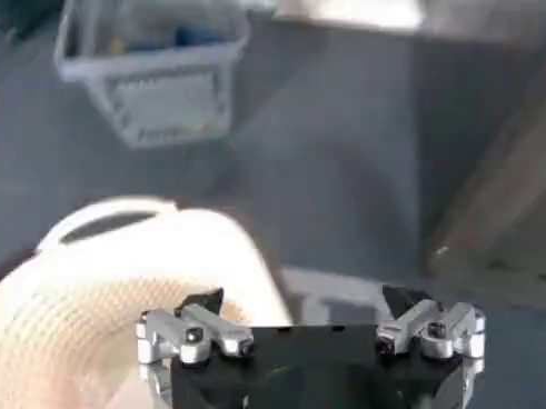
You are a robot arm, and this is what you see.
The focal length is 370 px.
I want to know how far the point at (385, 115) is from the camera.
88.7 cm.

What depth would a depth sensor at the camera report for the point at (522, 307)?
58.3 cm.

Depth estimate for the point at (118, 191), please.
74.7 cm.

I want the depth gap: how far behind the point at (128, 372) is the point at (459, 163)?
26.6 cm.

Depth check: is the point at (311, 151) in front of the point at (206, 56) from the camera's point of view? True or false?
False.

